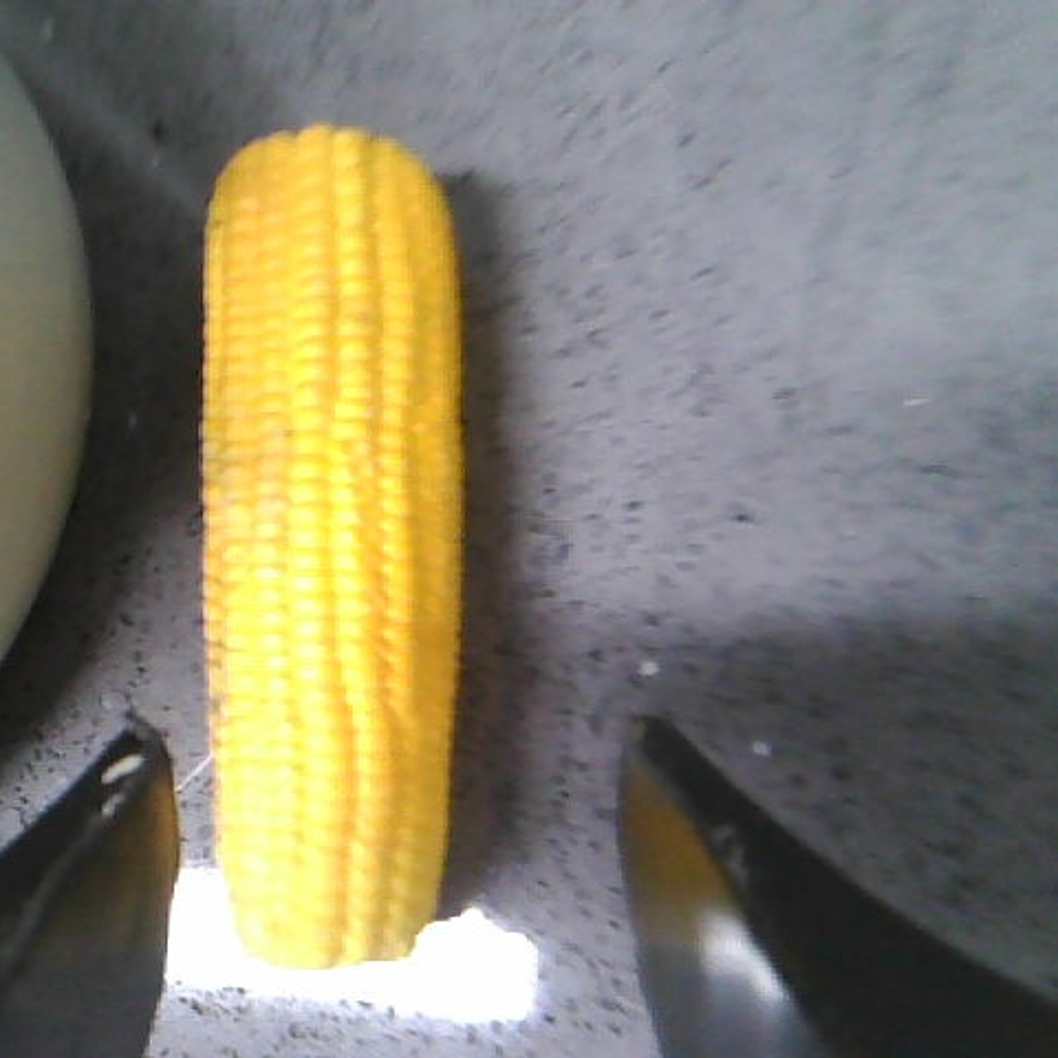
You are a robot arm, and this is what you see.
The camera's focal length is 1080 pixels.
What does the corn measure across? Use millimetres. No need to be exact. Answer in a sentence.

It measures about 46 millimetres.

Can you estimate how long the corn is? Use millimetres. No need to be exact. Answer in a sentence.

I'd guess 149 millimetres.

